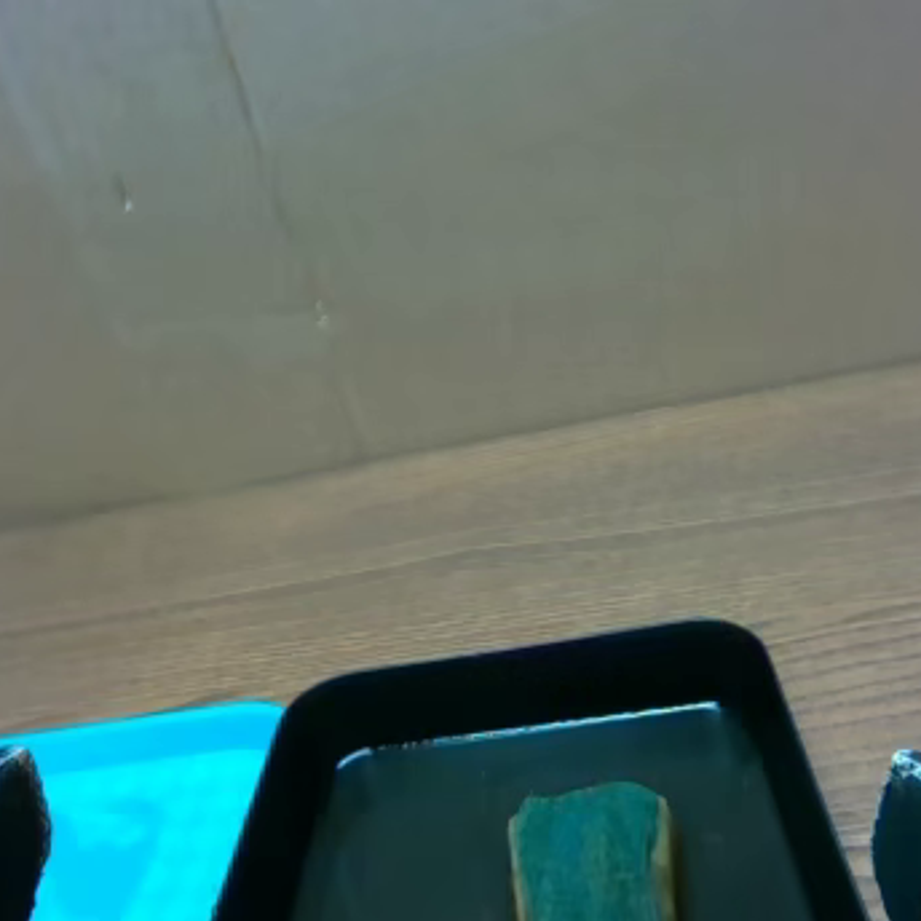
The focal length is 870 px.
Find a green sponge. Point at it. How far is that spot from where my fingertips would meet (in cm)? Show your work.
Where the fingertips would meet: at (453, 797), depth ~ 9.5 cm
Green sponge: at (590, 833), depth ~ 26.9 cm
Ahead = object depth - fingertip depth = 26.9 - 9.5 = 17.4 cm
Right of the fingertips ~ 4.2 cm
Down from the fingertips ~ 7.6 cm
Straight-line distance = sqrt(ahead**2 + right**2 + down**2) = sqrt(17.4**2 + 4.2**2 + 7.6**2) = 19.4 cm
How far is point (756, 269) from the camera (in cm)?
56.4
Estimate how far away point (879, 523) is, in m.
0.432
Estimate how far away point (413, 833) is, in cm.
32.2
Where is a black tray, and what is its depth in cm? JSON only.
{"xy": [419, 748], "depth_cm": 36.1}
